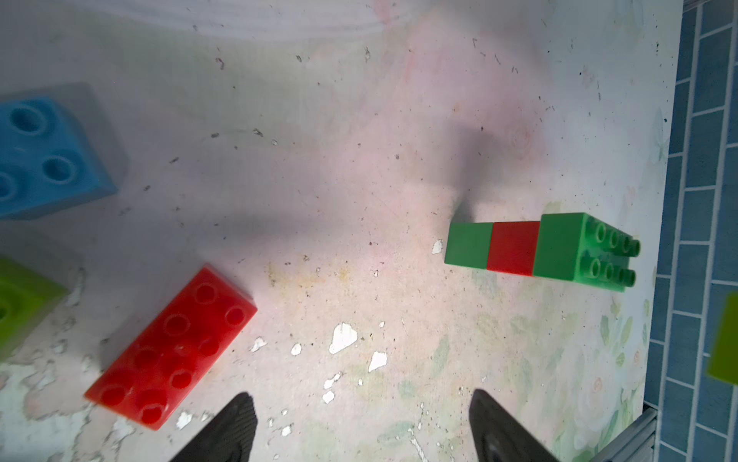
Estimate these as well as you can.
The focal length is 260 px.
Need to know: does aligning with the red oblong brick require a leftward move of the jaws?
yes
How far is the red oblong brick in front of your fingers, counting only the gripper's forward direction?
approx. 0.020 meters
